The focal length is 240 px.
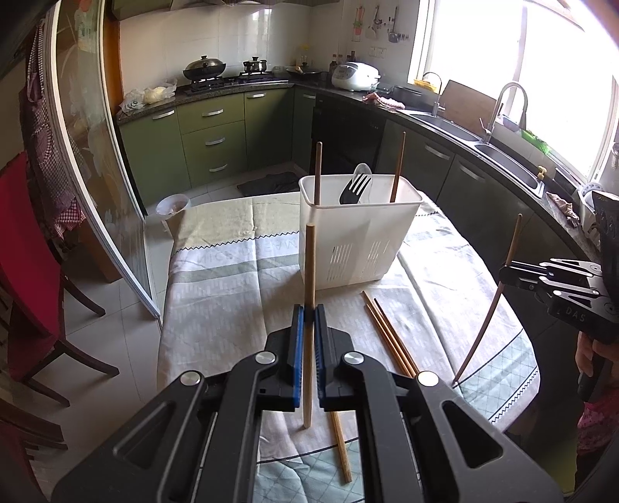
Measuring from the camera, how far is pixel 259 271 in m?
0.37

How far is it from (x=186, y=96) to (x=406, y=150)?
1.36 metres

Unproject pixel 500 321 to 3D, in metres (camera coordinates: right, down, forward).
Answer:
(0.357, 0.126, 0.319)

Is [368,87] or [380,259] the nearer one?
[380,259]

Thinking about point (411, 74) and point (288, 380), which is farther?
point (411, 74)

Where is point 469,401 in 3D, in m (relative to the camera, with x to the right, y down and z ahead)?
(0.230, 0.210, 0.231)

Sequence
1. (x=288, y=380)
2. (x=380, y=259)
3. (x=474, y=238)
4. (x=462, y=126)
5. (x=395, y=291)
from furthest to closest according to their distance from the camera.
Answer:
(x=462, y=126) → (x=474, y=238) → (x=395, y=291) → (x=380, y=259) → (x=288, y=380)

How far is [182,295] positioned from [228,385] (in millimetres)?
312

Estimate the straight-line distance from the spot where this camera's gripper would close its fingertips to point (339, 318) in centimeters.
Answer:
20.6

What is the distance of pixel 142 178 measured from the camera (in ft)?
4.29

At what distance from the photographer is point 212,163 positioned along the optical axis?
5.186ft

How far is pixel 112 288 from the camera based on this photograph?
107.4cm

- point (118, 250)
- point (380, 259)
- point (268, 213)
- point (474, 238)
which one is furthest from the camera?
point (474, 238)

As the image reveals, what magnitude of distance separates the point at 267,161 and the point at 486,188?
1610mm

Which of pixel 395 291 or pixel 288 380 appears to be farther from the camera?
pixel 395 291

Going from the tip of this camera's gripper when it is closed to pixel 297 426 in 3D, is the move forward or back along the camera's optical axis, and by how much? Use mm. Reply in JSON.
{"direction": "forward", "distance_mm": 91}

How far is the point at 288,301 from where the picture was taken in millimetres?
336

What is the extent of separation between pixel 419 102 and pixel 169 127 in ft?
5.38

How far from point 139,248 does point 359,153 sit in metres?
1.37

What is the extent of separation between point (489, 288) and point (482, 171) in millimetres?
602

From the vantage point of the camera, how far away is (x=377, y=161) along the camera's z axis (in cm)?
117.7

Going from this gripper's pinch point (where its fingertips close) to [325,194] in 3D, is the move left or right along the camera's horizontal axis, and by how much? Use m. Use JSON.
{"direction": "right", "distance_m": 0.022}

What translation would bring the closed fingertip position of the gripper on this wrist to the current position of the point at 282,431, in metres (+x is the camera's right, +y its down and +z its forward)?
(-0.029, 0.168, 0.084)

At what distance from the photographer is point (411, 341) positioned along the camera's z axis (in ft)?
0.99

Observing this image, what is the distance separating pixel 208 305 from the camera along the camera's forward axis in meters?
0.32

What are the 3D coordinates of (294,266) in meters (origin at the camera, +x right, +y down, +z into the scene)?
(-0.022, 0.020, 0.382)

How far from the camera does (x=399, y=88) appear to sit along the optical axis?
1173 mm
